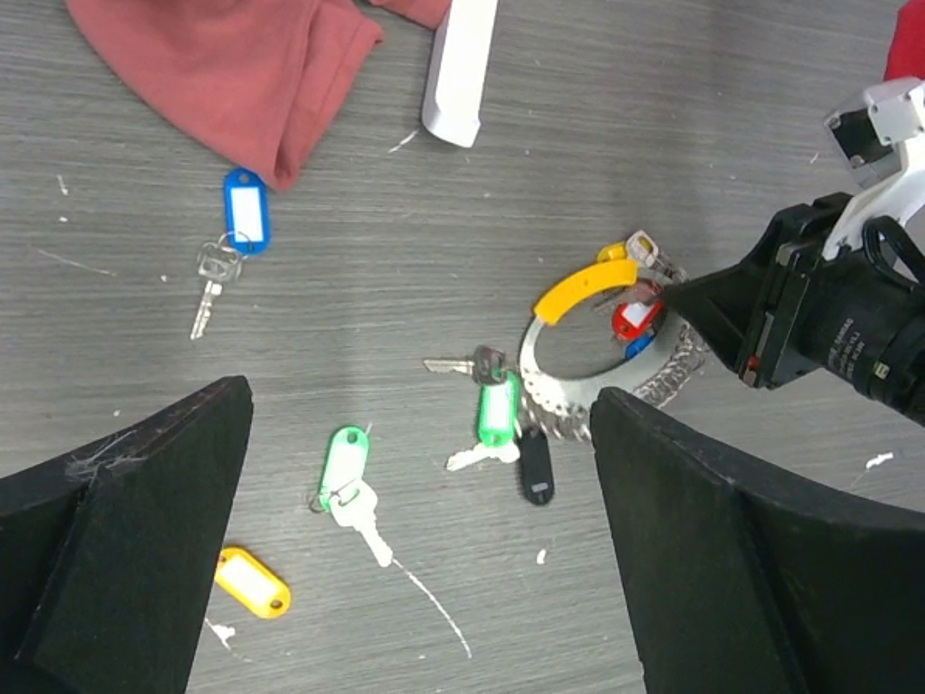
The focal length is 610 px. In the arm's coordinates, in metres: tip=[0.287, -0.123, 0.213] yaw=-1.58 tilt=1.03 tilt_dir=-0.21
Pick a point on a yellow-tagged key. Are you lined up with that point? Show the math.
Yellow-tagged key: pixel (244, 576)
Where the gripper would land if lowered straight down: (307, 392)
Error right in the image: about -0.030 m
Error up in the image: about -0.096 m
Image right, in the arm's axes = (cos(yaw), sin(yaw)) = (cos(-1.58), sin(-1.58)) = (-0.009, -1.000)
Image up, in the arm's axes = (-sin(yaw), cos(yaw)) = (1.000, -0.009)
Move = error right * image right + error up * image up = -0.030 * (-0.009, -1.000) + (-0.096) * (1.000, -0.009) = (-0.096, 0.031) m
Goal = tip + move = (0.287, -0.123) + (-0.096, 0.031) = (0.191, -0.092) m
Length of the move = sqrt((-0.096)^2 + 0.031^2) = 0.101 m
Lined up (within 0.02 m)? 0.101 >= 0.02, so no
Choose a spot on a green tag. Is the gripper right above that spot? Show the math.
Green tag: pixel (351, 444)
Where the gripper would land if lowered straight down: (307, 392)
Error right in the image: about 0.025 m
Error up in the image: about -0.030 m
Image right, in the arm's axes = (cos(yaw), sin(yaw)) = (cos(-1.58), sin(-1.58)) = (-0.009, -1.000)
Image up, in the arm's axes = (-sin(yaw), cos(yaw)) = (1.000, -0.009)
Move = error right * image right + error up * image up = 0.025 * (-0.009, -1.000) + (-0.030) * (1.000, -0.009) = (-0.030, -0.025) m
Goal = tip + move = (0.287, -0.123) + (-0.030, -0.025) = (0.257, -0.148) m
Length of the move = sqrt((-0.030)^2 + (-0.025)^2) = 0.039 m
Lined up (within 0.02 m)? 0.039 >= 0.02, so no
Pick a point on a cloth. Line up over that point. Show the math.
Cloth: pixel (250, 65)
Where the gripper would land if lowered straight down: (307, 392)
Error right in the image: about -0.041 m
Error up in the image: about 0.167 m
Image right, in the arm's axes = (cos(yaw), sin(yaw)) = (cos(-1.58), sin(-1.58)) = (-0.009, -1.000)
Image up, in the arm's axes = (-sin(yaw), cos(yaw)) = (1.000, -0.009)
Move = error right * image right + error up * image up = -0.041 * (-0.009, -1.000) + 0.167 * (1.000, -0.009) = (0.167, 0.039) m
Goal = tip + move = (0.287, -0.123) + (0.167, 0.039) = (0.454, -0.084) m
Length of the move = sqrt(0.167^2 + 0.039^2) = 0.171 m
Already lined up (within 0.02 m)? 0.171 >= 0.02, so no
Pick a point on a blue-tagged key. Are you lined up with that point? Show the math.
Blue-tagged key: pixel (247, 213)
Where the gripper would land if lowered straight down: (307, 392)
Error right in the image: about -0.038 m
Error up in the image: about 0.095 m
Image right, in the arm's axes = (cos(yaw), sin(yaw)) = (cos(-1.58), sin(-1.58)) = (-0.009, -1.000)
Image up, in the arm's axes = (-sin(yaw), cos(yaw)) = (1.000, -0.009)
Move = error right * image right + error up * image up = -0.038 * (-0.009, -1.000) + 0.095 * (1.000, -0.009) = (0.095, 0.037) m
Goal = tip + move = (0.287, -0.123) + (0.095, 0.037) = (0.382, -0.086) m
Length of the move = sqrt(0.095^2 + 0.037^2) = 0.102 m
Lined up (within 0.02 m)? 0.102 >= 0.02, so no
